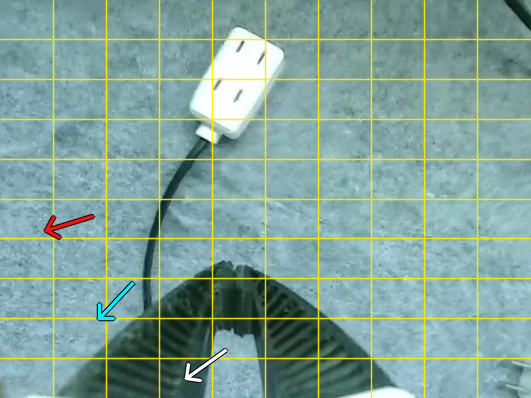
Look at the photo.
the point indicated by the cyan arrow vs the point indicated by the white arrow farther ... the point indicated by the cyan arrow
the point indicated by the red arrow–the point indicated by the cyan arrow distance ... 57 mm
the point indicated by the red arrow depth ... 236 mm
